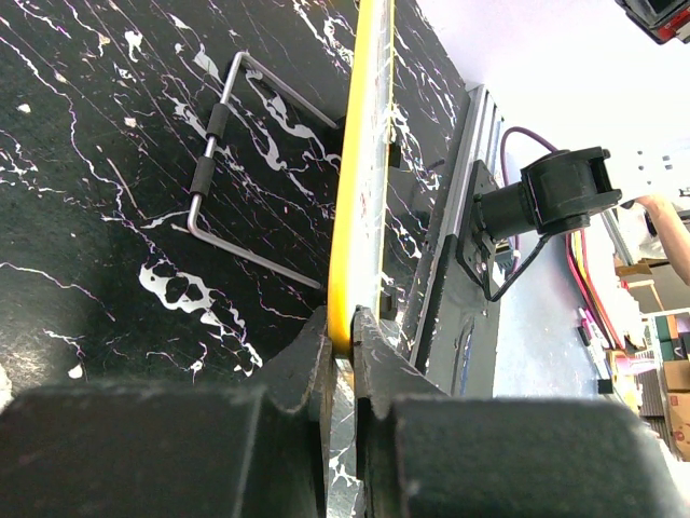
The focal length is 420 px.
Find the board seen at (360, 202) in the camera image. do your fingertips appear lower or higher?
In the camera image, the fingertips appear lower than the board seen at (360, 202).
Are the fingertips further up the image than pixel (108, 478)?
Yes.
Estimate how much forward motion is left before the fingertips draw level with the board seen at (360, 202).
I'd say 1.3 centimeters.
